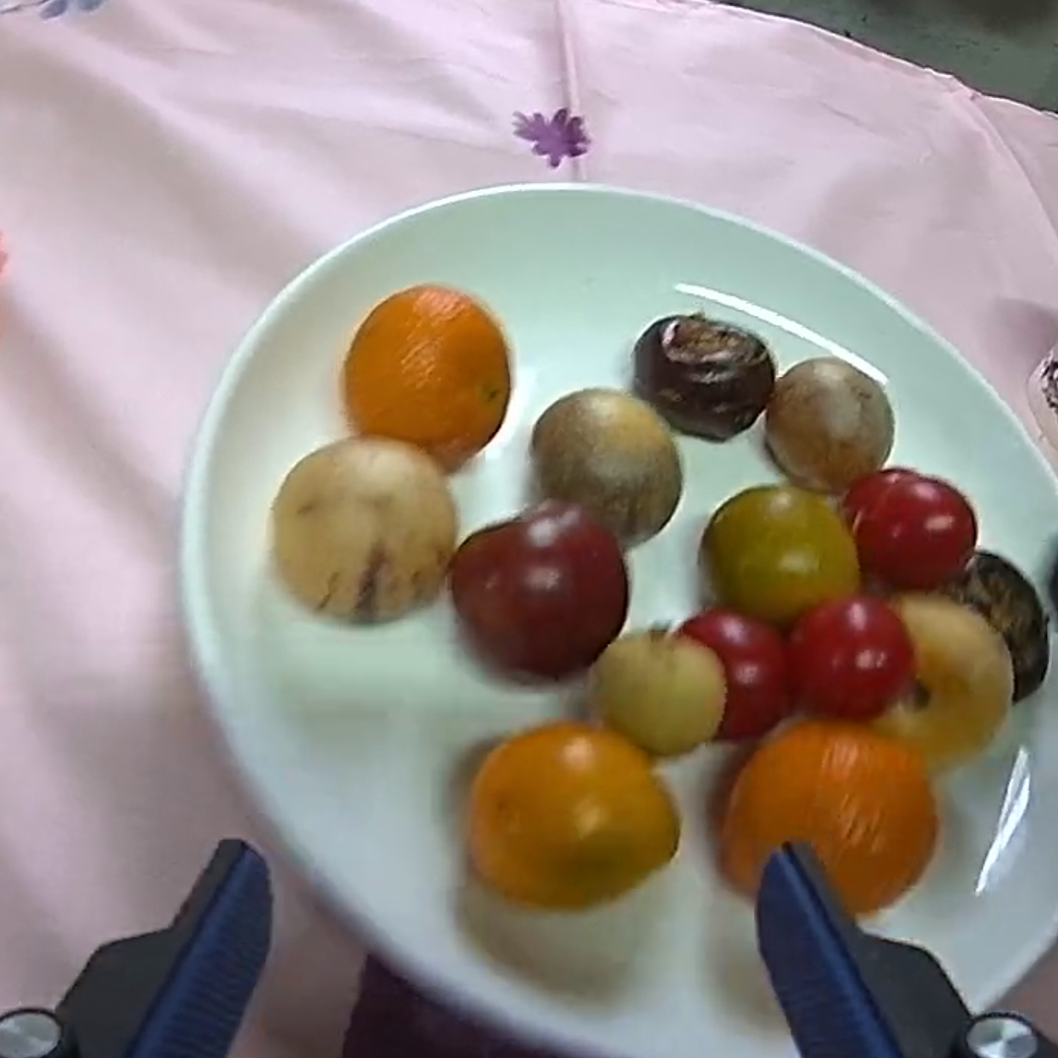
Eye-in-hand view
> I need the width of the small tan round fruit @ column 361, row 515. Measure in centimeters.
4.0 centimeters
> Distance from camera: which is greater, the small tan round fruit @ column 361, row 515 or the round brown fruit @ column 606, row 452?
The round brown fruit
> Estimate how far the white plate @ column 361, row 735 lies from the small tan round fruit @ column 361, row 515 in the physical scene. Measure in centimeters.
4.9 centimeters
